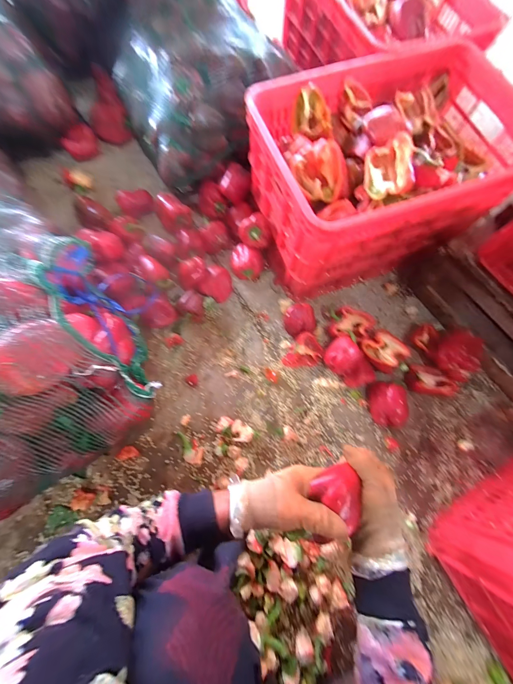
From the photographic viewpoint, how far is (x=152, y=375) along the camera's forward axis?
601 mm

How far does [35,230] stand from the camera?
1.502 ft

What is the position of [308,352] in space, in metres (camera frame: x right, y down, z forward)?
(0.127, 0.025, 0.613)

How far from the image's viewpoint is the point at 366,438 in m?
0.59

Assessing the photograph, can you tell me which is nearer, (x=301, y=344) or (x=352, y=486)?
(x=352, y=486)

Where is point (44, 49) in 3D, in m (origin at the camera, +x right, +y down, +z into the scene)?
(-0.663, -0.913, 0.778)

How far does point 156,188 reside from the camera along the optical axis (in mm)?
777

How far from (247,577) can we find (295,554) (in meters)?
0.10

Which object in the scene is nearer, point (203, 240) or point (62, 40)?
point (203, 240)

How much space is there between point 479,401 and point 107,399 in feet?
2.77

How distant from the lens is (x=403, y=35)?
59.1cm

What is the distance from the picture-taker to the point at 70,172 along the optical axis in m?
0.73

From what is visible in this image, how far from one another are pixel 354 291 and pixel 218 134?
0.53 metres

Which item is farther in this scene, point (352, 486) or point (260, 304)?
point (260, 304)

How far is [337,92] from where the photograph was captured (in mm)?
527

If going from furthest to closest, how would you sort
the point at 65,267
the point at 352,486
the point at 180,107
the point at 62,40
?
the point at 62,40, the point at 180,107, the point at 65,267, the point at 352,486

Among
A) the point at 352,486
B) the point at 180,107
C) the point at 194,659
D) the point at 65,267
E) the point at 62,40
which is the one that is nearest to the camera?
the point at 194,659

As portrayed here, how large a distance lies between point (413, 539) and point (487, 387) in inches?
16.27

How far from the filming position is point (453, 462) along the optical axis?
1.926 feet

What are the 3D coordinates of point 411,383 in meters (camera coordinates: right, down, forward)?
(0.378, 0.100, 0.608)

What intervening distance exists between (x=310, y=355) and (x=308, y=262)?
8.88 inches

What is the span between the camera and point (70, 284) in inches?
16.69

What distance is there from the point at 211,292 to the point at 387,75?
604mm
